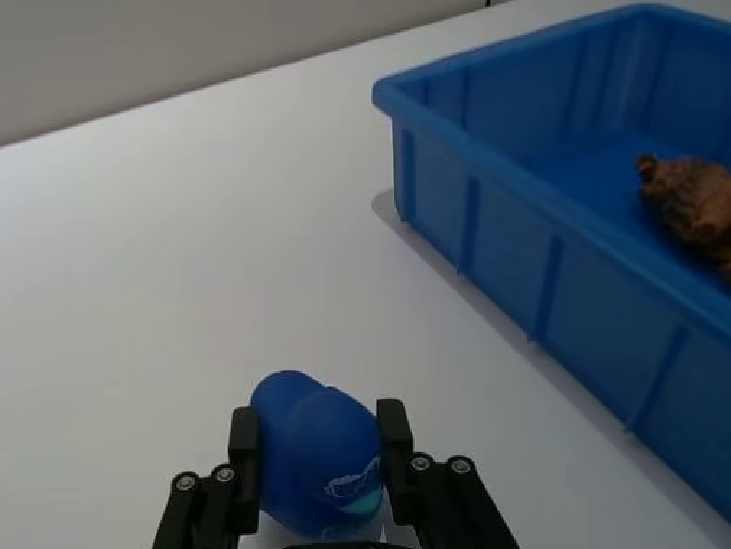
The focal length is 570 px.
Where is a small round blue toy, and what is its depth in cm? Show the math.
Location: (317, 451)
Endpoints: (261, 459), (381, 448)
Size in the image = √((381 − 261)² + (459 − 448)²) = 121 px
Physical size ≈ 3.4 cm
Distance from the camera = focal length × physical size ÷ size in the image = 570 × 3.4 ÷ 121 = 16.0 cm
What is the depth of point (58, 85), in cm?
42.1
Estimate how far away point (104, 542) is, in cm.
18.2
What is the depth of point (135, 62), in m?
0.436
